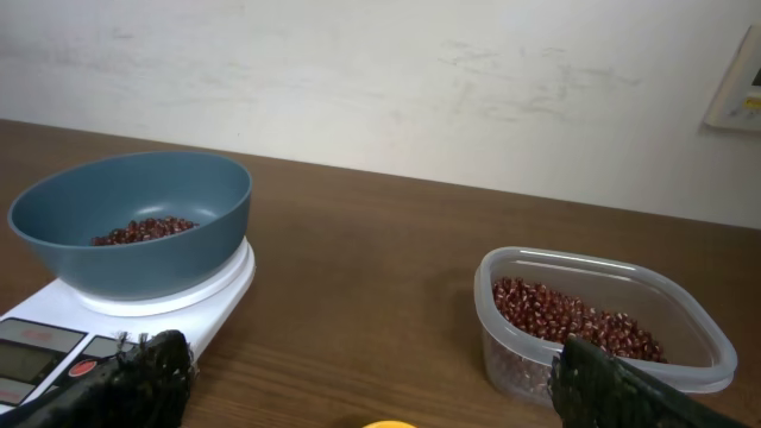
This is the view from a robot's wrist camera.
The white scale at pixel (60, 331) sits 30.2cm from the gripper's fingertips.
In the pointing direction, the distance still to close between the jaws and the bowl at pixel (186, 184) is 29.0cm.
To grasp the bowl at pixel (186, 184), the jaws have to slide left.
